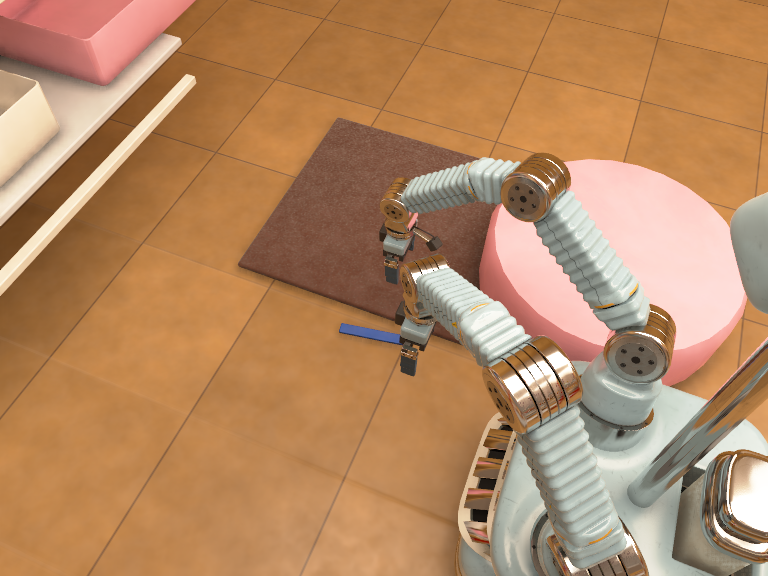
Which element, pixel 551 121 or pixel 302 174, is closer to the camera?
pixel 302 174

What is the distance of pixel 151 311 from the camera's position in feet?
5.930

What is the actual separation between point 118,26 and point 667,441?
1541 mm

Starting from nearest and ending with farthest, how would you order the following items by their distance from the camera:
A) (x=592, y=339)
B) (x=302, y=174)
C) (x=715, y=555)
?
1. (x=715, y=555)
2. (x=592, y=339)
3. (x=302, y=174)

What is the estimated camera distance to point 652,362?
3.759 feet

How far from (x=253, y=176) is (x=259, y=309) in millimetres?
518

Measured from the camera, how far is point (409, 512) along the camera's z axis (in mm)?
1504

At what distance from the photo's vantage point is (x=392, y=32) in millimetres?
2593

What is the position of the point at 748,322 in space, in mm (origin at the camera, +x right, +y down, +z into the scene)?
(1011, 96, 1828)

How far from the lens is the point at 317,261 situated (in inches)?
74.72

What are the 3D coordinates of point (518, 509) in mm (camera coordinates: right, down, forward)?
(243, 400, 1191)

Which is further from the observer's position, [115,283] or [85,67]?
[115,283]

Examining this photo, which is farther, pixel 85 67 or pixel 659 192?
pixel 659 192

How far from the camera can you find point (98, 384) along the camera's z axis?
1.675 m

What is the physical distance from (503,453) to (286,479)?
512mm

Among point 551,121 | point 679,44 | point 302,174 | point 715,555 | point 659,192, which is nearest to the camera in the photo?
point 715,555

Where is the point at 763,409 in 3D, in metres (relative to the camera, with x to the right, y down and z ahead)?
(0.964, 0.309, 1.674)

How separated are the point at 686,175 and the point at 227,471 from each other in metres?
1.692

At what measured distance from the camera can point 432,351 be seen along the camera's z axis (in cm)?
175.2

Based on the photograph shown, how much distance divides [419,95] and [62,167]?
1.227 meters

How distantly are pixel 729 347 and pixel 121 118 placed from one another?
2038mm

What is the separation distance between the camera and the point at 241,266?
189.0 cm

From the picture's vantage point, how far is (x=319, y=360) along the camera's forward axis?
1729mm
